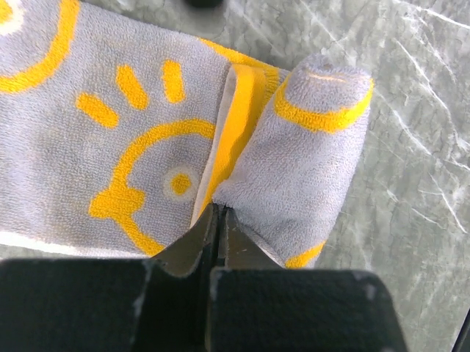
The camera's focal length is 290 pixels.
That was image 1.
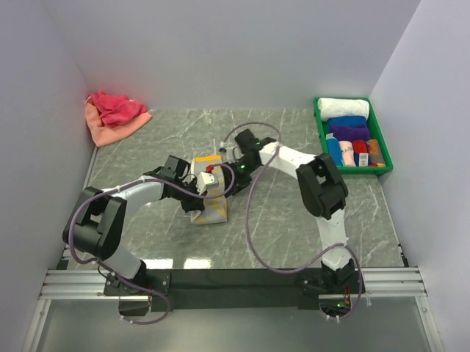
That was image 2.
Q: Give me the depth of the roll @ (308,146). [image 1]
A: 12.8 cm
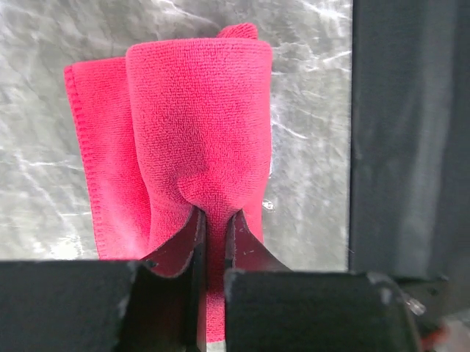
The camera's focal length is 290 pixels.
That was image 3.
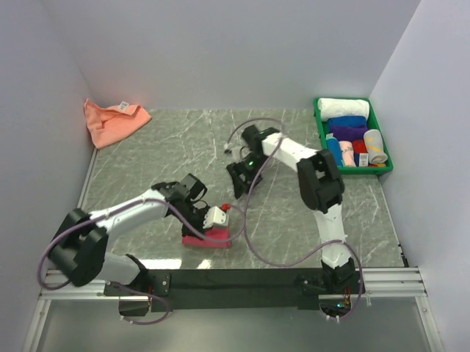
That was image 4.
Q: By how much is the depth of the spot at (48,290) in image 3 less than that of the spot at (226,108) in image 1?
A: 11.4 cm
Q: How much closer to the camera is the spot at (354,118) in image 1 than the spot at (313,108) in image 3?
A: 5.6 cm
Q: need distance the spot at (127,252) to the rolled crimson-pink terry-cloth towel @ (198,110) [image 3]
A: 10.1 cm
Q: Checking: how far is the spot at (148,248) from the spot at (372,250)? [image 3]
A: 16.5 cm
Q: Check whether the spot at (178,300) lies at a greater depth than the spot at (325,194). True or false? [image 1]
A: false
